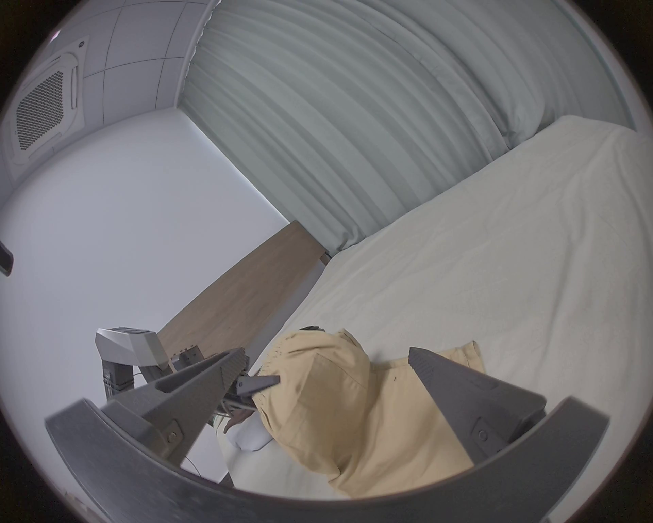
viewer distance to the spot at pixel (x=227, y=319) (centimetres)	90.5
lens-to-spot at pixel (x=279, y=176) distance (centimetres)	131.2
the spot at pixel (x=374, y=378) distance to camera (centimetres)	30.1
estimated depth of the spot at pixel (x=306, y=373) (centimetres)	20.6
